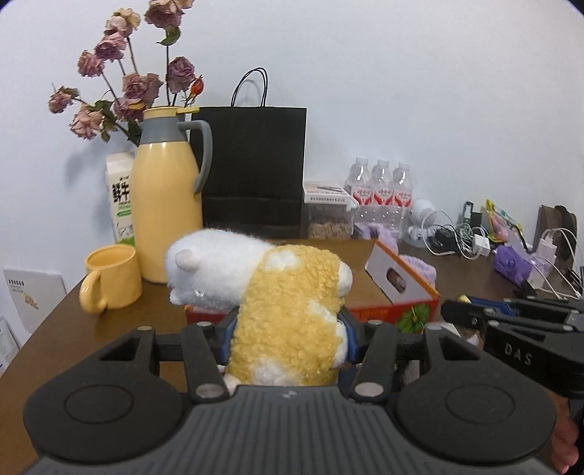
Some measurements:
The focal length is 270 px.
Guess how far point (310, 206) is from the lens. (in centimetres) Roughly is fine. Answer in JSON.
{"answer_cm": 59}
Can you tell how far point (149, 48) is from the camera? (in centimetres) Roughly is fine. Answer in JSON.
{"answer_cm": 51}
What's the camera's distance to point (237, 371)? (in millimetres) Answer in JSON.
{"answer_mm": 100}
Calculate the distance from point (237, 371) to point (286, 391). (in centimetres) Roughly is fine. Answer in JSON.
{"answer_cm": 5}
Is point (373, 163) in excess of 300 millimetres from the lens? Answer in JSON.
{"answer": true}
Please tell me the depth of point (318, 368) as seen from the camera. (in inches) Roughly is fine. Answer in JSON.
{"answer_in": 4}
